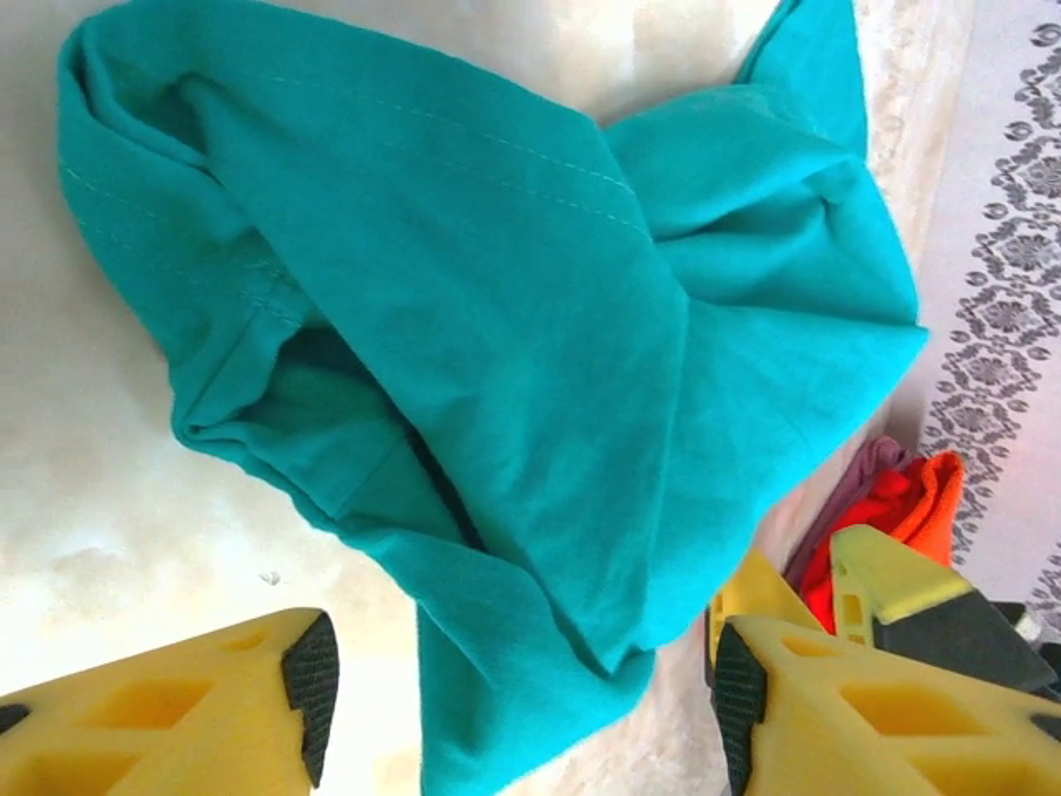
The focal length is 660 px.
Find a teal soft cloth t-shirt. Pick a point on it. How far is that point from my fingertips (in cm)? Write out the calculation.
Where the fingertips would meet: pixel (525, 641), depth ≈ 9.4 cm
Teal soft cloth t-shirt: pixel (532, 349), depth ≈ 11.6 cm
Ahead = object depth - fingertip depth = 11.6 - 9.4 = 2.2 cm
Right of the fingertips ≈ 0.2 cm
Down from the fingertips ≈ -4.4 cm
Straight-line distance = sqrt(ahead^2 + right^2 + down^2) = sqrt(2.2^2 + 0.2^2 + (-4.4)^2) = 4.9 cm
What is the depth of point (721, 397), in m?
0.142
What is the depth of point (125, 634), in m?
0.130
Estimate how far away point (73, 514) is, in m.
0.115
